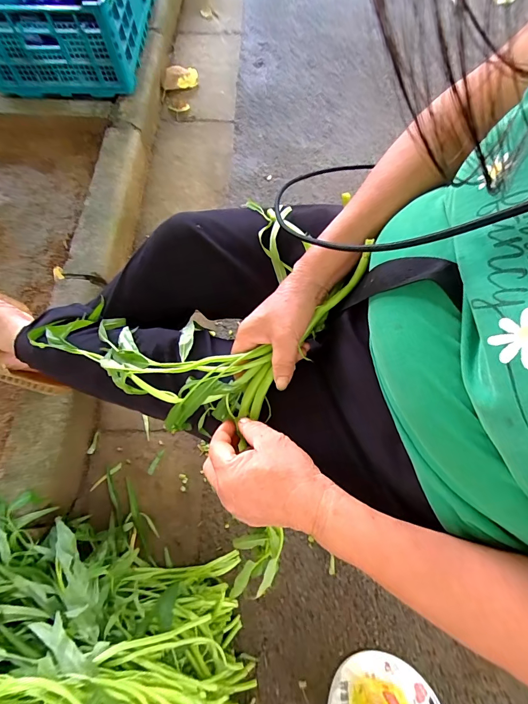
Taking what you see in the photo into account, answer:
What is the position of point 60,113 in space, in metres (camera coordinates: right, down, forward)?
(-0.593, -0.699, 1.001)

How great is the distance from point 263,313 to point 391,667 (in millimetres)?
697

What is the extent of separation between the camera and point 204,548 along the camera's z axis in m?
0.713

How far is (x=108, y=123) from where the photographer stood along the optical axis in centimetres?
100.5

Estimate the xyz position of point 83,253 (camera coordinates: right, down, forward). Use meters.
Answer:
(-0.429, -0.237, 0.830)

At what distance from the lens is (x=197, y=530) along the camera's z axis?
73.2 cm

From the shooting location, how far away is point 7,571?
21.77 inches

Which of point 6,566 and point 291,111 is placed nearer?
point 6,566

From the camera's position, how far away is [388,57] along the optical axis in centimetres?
132.4

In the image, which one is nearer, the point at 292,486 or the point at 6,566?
the point at 292,486

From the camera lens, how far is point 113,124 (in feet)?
3.274

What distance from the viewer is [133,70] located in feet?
3.568

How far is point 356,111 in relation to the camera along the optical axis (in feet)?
3.960

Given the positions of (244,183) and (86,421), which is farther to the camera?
(244,183)

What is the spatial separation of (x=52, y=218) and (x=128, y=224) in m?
0.214

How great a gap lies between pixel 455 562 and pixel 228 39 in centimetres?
191.7

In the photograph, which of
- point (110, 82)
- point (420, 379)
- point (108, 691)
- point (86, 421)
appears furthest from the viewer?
point (110, 82)

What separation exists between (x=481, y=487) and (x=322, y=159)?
1.103 metres

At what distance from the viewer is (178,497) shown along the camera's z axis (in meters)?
0.754

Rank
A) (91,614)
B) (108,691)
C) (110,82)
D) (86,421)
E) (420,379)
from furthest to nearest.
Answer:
(110,82), (86,421), (91,614), (108,691), (420,379)

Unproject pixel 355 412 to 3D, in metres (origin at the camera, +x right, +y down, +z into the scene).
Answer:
(0.088, 0.056, 0.336)

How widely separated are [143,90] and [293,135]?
501mm

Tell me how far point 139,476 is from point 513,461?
0.708m
